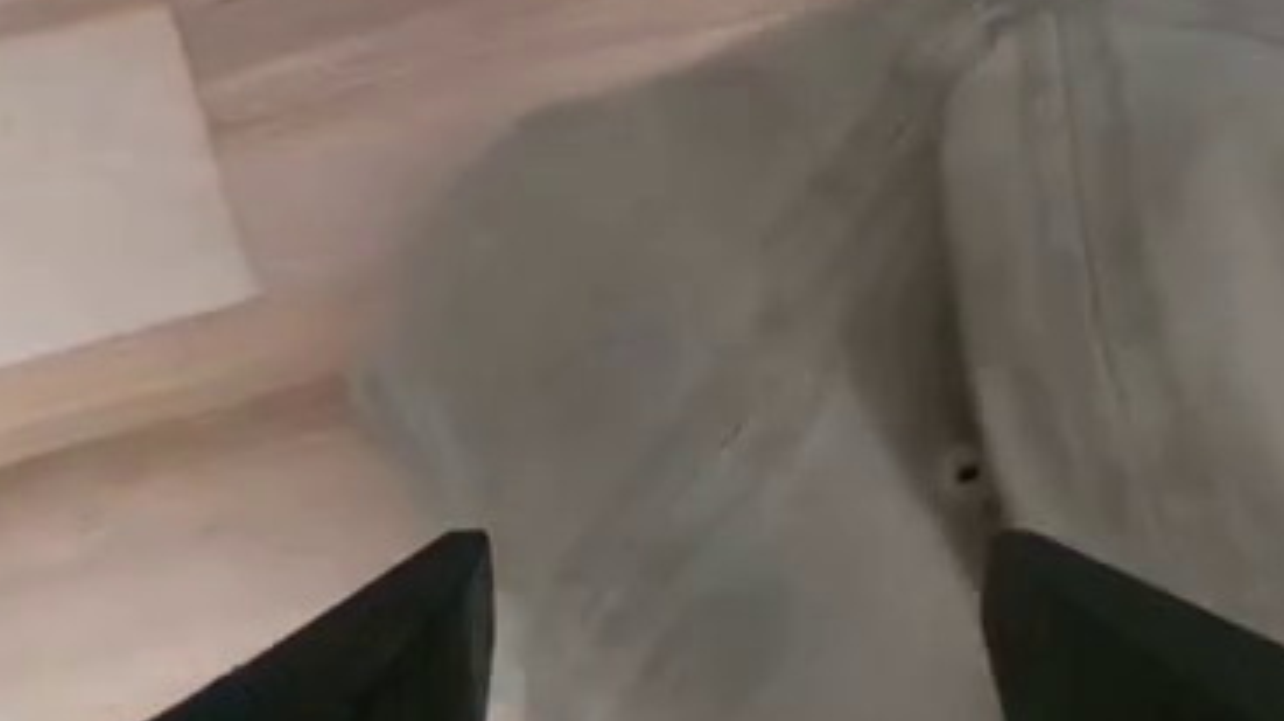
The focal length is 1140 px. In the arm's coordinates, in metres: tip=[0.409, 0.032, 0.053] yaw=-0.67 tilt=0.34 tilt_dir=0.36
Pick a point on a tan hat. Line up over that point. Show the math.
Tan hat: at (1054, 453)
Where the gripper would land: (727, 570)
Gap right in the picture ≈ 0.041 m
Gap up in the picture ≈ 0.009 m
Picture right, in the arm's axes = (cos(yaw), sin(yaw)) = (cos(-0.67), sin(-0.67)) = (0.784, -0.621)
Picture up, in the arm's axes = (-sin(yaw), cos(yaw)) = (0.621, 0.784)
Move = gap right × picture right + gap up × picture up = 0.041 × (0.784, -0.621) + 0.009 × (0.621, 0.784) = (0.038, -0.018) m
Target = tip + move = (0.409, 0.032) + (0.038, -0.018) = (0.447, 0.014) m
Distance to move = √(0.038² + (-0.018)²) = 0.042 m
Lined up already (within 0.02 m)? 0.042 ≥ 0.02, so no
